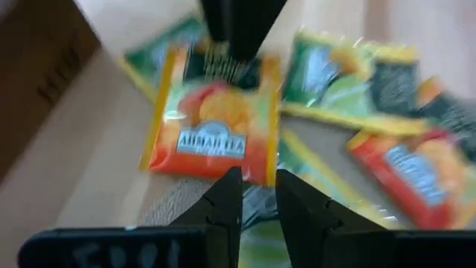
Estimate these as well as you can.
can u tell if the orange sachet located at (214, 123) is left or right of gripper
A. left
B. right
A
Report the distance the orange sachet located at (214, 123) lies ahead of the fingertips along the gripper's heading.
2.3 cm
